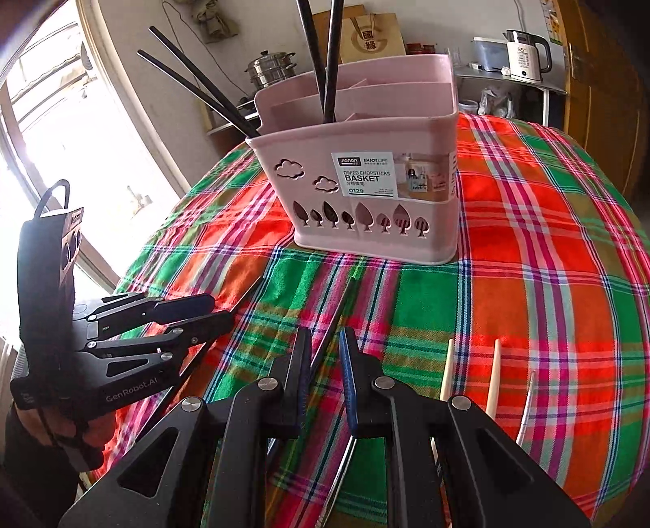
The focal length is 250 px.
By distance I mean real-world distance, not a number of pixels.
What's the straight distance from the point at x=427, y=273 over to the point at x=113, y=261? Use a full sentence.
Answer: The distance separating the point at x=427, y=273 and the point at x=113, y=261 is roughly 3.227m.
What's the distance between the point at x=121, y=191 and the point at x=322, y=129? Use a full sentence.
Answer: Measured in 3D, the distance from the point at x=121, y=191 to the point at x=322, y=129 is 4.071m.
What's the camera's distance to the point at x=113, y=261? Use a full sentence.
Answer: The distance from the camera to the point at x=113, y=261 is 2.168m.
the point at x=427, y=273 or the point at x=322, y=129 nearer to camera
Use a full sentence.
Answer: For the point at x=427, y=273 versus the point at x=322, y=129, closer to the camera is the point at x=322, y=129.
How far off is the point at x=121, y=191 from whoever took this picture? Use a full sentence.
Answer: In this image, the depth of the point at x=121, y=191 is roughly 2.659m.
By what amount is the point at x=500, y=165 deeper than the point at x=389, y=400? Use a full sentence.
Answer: The point at x=500, y=165 sits deeper in the scene than the point at x=389, y=400, by 0.157m.
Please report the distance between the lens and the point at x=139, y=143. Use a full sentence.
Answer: The distance from the camera to the point at x=139, y=143 is 0.928m.
